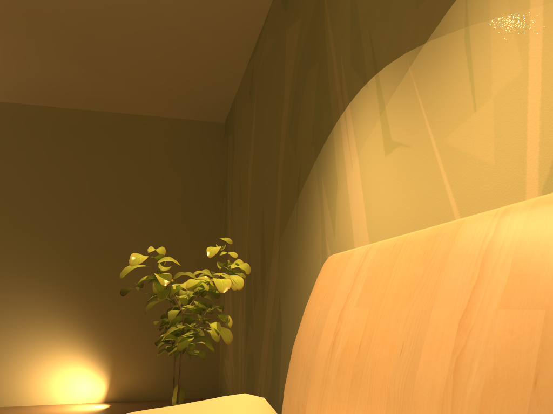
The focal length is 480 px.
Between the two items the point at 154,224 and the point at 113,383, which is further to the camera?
the point at 154,224

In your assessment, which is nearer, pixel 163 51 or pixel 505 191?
pixel 505 191

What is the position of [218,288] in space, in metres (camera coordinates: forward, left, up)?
(1.25, 0.15, -0.21)

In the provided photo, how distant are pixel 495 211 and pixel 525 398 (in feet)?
0.99

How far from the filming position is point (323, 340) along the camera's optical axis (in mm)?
1141

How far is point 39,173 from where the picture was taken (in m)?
3.94

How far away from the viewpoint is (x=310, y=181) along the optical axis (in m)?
1.82

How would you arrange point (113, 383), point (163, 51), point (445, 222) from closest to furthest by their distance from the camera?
point (445, 222)
point (163, 51)
point (113, 383)

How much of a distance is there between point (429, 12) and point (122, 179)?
11.4 feet

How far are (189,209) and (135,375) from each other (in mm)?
1427

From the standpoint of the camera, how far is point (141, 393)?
3.81m

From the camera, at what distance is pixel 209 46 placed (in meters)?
3.12

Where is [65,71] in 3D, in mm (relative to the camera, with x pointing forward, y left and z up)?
(3457, 1526, 980)

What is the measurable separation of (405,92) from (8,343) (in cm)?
368

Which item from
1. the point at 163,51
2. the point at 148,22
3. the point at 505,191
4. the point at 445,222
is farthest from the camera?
the point at 163,51

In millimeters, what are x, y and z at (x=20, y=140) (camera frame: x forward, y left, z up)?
(3958, 2113, 547)

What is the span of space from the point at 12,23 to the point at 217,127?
74.3 inches

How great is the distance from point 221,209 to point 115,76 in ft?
4.62

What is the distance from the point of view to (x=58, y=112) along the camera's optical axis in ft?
13.4

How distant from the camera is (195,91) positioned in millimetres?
3775

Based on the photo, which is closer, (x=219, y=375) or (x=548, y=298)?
(x=548, y=298)

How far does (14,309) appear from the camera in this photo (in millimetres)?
3705

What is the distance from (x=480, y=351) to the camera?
608 mm
